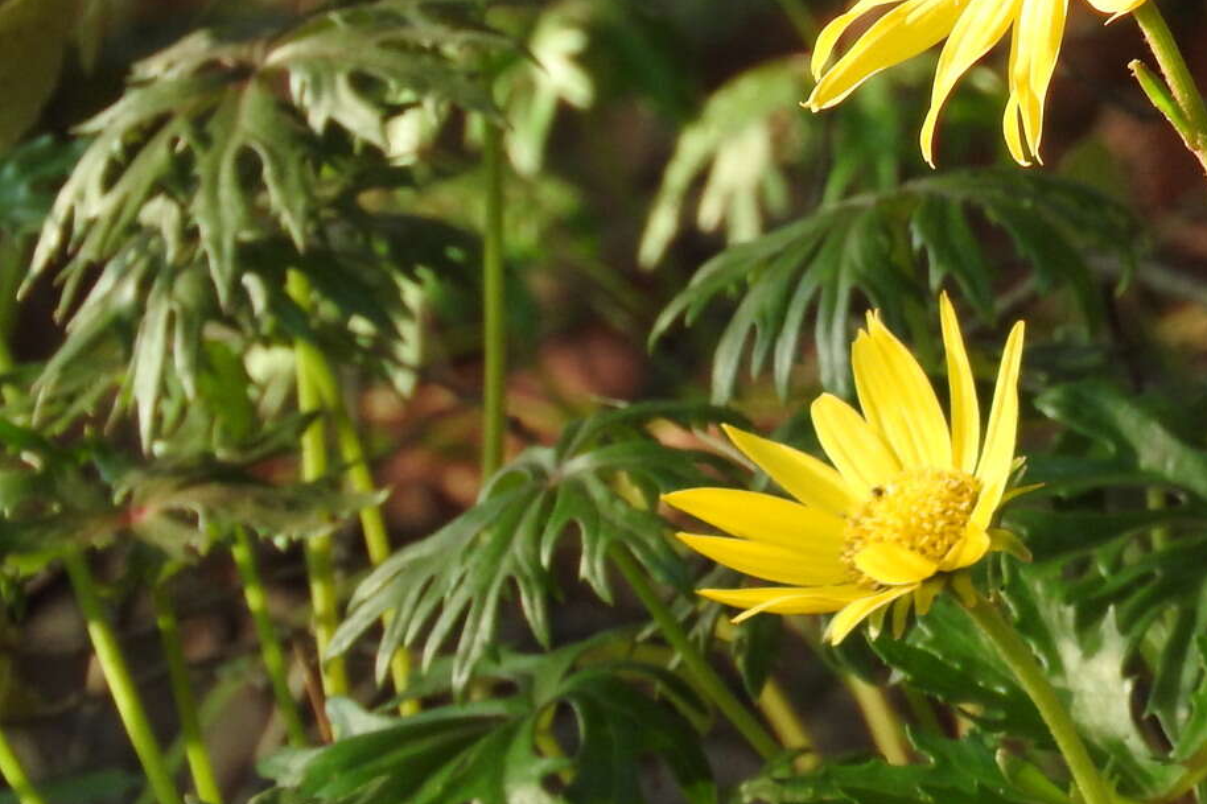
Operator: Give me the range from the camera to the smaller yellow flower at x=872, y=490. Roughly is fine.
Robot: 38 centimeters
